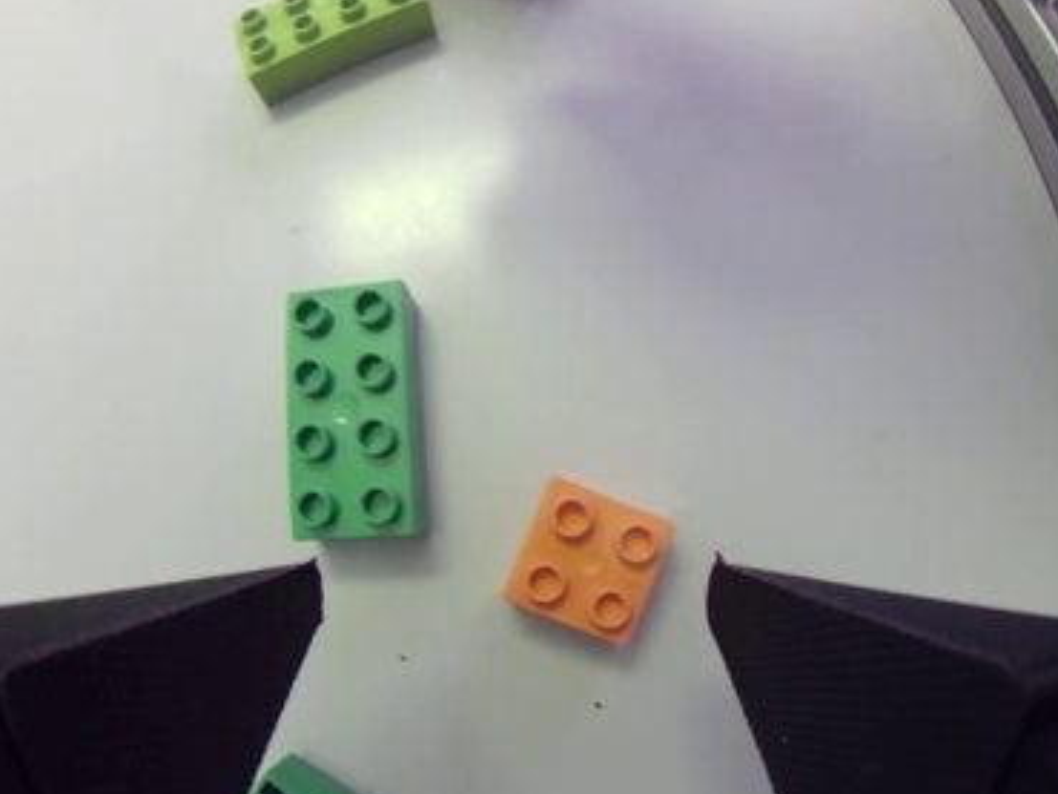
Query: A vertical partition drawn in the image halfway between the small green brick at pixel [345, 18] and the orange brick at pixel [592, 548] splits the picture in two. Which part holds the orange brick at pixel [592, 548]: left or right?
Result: right
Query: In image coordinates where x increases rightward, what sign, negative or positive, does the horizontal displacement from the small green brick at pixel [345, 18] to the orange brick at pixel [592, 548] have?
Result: positive
